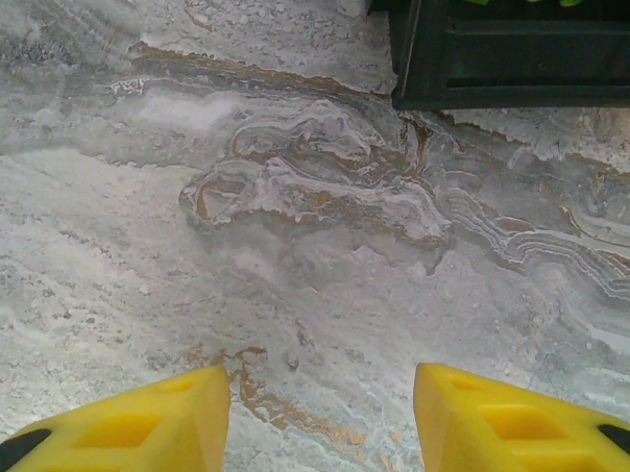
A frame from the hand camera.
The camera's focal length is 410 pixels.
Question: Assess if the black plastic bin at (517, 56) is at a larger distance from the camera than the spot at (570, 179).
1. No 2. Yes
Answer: 1

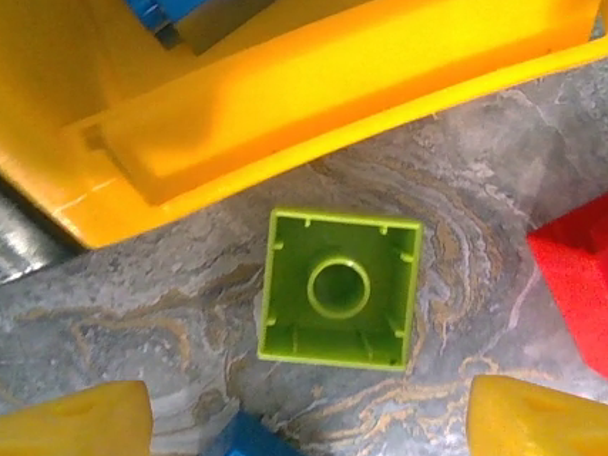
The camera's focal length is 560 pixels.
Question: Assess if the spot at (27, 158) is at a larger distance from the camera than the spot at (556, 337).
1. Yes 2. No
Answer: 2

